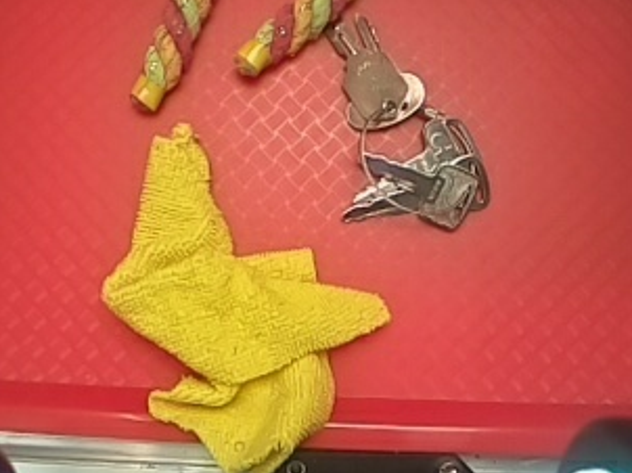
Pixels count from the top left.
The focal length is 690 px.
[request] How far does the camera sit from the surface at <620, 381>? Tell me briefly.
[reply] That's 306 mm.
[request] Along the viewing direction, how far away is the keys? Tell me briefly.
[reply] The depth is 309 mm.
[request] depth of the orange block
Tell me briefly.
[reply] The camera can't see the orange block from here.
